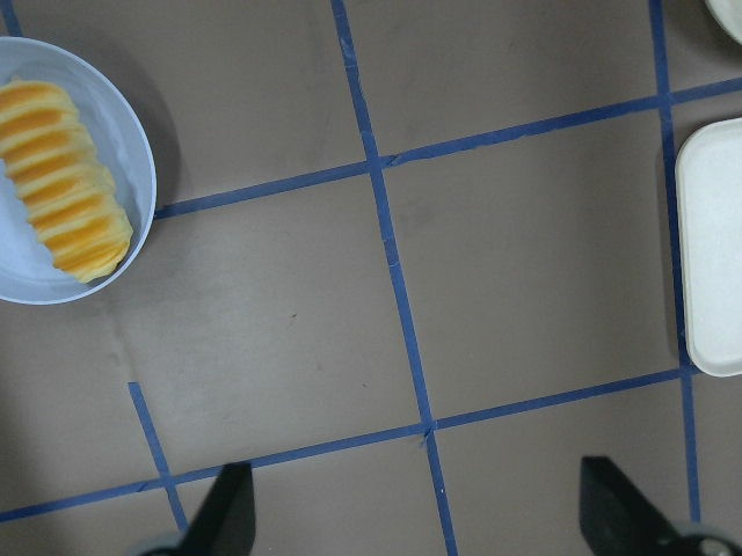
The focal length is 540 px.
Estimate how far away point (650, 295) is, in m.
0.47
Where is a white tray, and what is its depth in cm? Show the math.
Position in the image: (710, 159)
Endpoints: (708, 125), (708, 373)
Apparent size = 373 - 125 = 248 px
Real size ≈ 21.8 cm
Depth = focal length × real size / apparent size = 540 × 21.8 / 248 = 47.5 cm
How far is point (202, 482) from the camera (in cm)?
49.8
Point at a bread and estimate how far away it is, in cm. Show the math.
Position in the image: (65, 188)
Endpoints: (11, 82), (107, 274)
Apparent size = √((107 - 11)² + (274 - 82)²) = 215 px
Real size ≈ 14.9 cm
Depth = focal length × real size / apparent size = 540 × 14.9 / 215 = 37.4 cm
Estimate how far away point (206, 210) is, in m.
0.44
